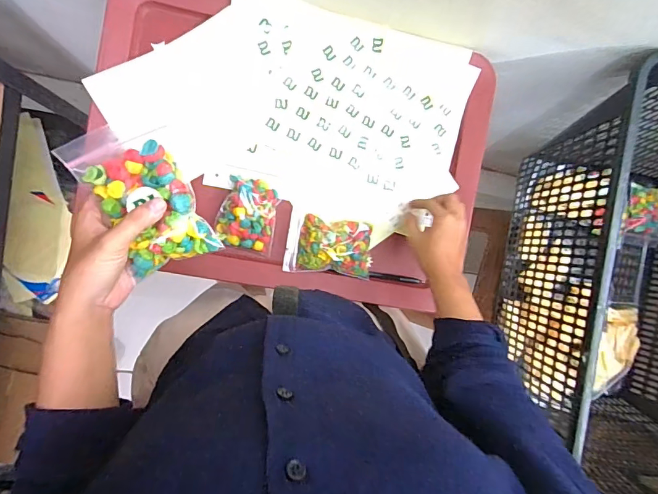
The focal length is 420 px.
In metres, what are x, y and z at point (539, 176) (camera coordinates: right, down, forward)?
(0.365, -0.122, 0.722)

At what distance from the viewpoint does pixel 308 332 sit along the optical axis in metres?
0.35

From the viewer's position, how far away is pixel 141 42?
1.768ft

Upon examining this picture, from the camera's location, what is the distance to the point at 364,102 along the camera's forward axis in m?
0.57

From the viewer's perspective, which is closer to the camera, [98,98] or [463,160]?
[98,98]

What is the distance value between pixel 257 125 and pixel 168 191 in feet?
0.84

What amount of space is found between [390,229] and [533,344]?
28.4 centimetres

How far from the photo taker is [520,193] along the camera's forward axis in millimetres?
786

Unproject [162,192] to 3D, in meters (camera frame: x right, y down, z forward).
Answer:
(-0.133, -0.044, 0.332)

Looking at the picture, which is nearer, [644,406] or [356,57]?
[356,57]

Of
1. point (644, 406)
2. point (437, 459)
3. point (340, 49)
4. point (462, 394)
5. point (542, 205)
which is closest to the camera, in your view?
point (437, 459)

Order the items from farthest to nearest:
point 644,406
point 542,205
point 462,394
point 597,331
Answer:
point 644,406 → point 542,205 → point 597,331 → point 462,394

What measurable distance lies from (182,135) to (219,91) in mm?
77

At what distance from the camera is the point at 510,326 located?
0.71 metres

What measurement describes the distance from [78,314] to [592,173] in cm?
61.4

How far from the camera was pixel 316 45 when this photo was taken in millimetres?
557

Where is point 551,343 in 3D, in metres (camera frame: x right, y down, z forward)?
(0.312, 0.134, 0.583)

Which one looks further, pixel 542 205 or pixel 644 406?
pixel 644 406

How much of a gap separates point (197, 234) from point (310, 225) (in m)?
0.23

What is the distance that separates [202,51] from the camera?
551 millimetres

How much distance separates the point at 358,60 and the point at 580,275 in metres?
0.41

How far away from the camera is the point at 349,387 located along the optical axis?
282 mm

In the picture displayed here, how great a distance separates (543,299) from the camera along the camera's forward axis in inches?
24.33
